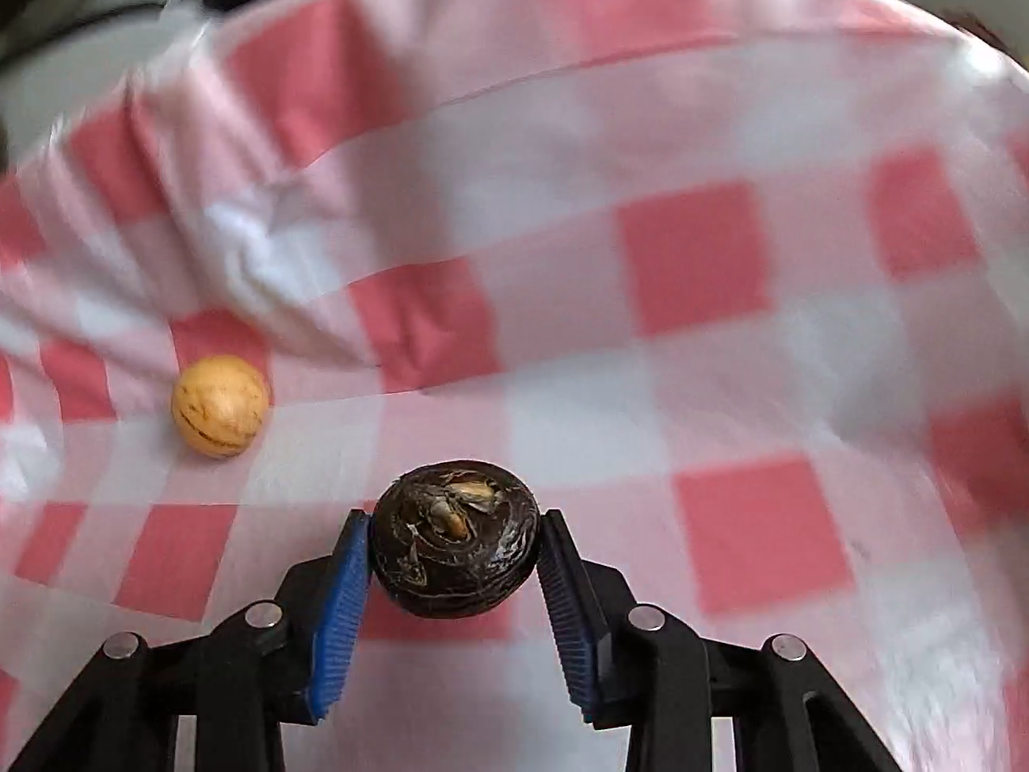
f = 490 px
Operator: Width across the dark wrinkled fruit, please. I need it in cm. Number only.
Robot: 3.9
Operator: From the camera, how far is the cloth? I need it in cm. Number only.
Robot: 14.7
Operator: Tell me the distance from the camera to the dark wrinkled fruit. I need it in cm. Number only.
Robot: 10.8
